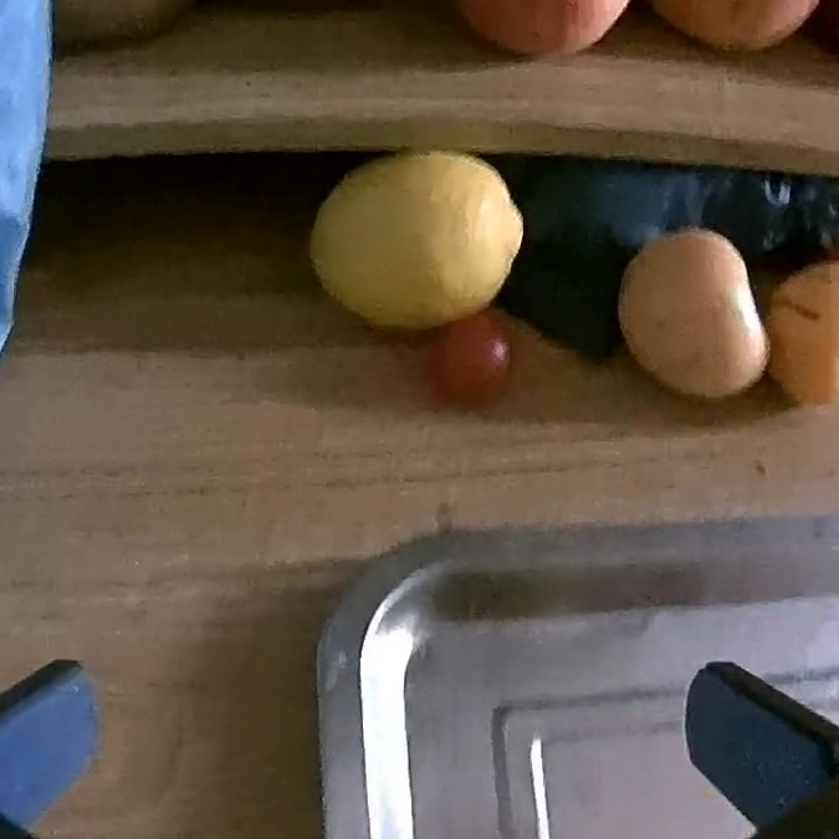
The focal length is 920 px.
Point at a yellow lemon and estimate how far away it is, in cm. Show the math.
Position in the image: (414, 239)
Edges: (308, 250), (522, 232)
Size in the image = sqrt((522 - 308)^2 + (250 - 232)^2) = 215 px
Actual size ≈ 6.4 cm
Distance = focal length * actual size / size in the image = 920 * 6.4 / 215 = 27.4 cm
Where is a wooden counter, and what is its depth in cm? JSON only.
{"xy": [185, 481], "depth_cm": 25.9}
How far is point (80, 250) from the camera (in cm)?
30.2
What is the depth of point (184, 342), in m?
0.285
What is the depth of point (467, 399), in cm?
27.5
